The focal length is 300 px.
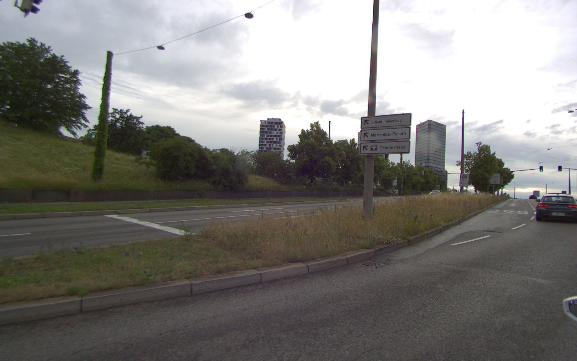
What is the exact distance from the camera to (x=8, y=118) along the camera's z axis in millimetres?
34763

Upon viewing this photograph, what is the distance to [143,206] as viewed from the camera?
14.6 m

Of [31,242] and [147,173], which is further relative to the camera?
[147,173]

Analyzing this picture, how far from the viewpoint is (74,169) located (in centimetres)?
2414

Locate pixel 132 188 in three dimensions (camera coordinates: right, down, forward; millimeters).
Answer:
(-12764, 466, 23849)

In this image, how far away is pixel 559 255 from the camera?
22.5ft

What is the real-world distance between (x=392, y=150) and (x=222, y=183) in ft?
74.6

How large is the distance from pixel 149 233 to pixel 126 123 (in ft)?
188

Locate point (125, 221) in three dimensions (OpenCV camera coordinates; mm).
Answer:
(-5973, 1359, 10680)

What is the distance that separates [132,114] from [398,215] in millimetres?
64467

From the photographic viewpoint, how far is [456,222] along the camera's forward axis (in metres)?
13.8

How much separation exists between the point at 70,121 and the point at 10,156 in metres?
14.2

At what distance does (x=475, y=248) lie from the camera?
7.61 meters

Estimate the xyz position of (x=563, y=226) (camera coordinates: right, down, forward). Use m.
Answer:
(11.21, 1.72, 12.17)

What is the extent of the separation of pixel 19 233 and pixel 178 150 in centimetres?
2010

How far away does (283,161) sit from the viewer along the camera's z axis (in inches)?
1706

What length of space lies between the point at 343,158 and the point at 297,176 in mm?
12526

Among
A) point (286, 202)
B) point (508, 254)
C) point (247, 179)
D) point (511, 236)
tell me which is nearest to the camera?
point (508, 254)

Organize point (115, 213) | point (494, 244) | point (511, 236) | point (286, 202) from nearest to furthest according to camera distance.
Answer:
1. point (494, 244)
2. point (511, 236)
3. point (115, 213)
4. point (286, 202)

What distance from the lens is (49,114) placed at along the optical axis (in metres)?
31.5

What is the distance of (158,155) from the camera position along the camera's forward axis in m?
27.9

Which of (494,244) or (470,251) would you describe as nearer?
(470,251)

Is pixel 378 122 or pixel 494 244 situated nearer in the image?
pixel 494 244
